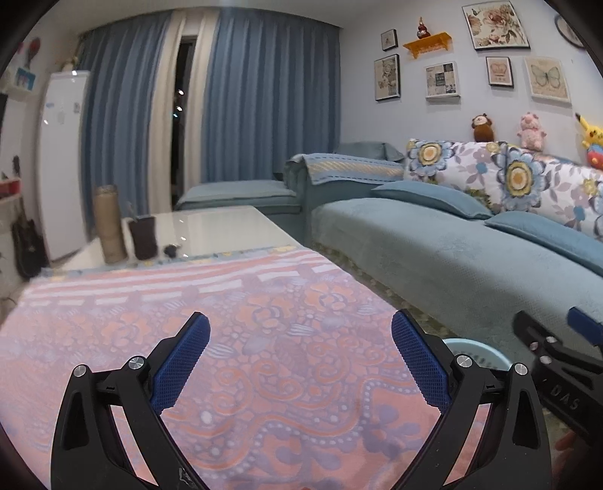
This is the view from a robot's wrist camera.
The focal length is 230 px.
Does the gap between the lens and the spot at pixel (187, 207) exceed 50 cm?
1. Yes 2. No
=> 1. Yes
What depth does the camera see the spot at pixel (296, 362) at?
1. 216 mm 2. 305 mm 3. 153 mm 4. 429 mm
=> 1. 216 mm
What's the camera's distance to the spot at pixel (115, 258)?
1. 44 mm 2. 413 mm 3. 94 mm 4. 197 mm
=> 2. 413 mm
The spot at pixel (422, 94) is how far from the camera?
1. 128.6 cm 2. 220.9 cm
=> 1. 128.6 cm
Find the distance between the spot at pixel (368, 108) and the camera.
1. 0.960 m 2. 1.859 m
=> 2. 1.859 m
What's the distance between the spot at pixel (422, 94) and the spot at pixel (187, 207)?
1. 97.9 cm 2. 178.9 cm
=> 2. 178.9 cm
